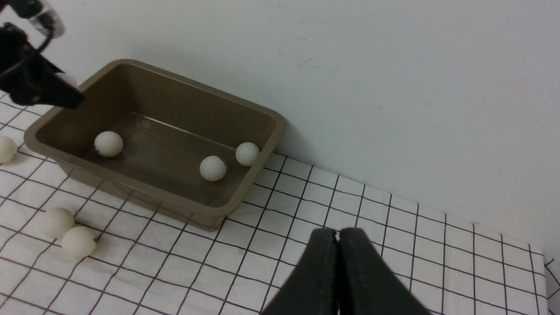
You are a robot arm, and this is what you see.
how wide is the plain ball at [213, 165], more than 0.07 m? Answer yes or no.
no
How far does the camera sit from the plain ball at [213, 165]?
0.691 m
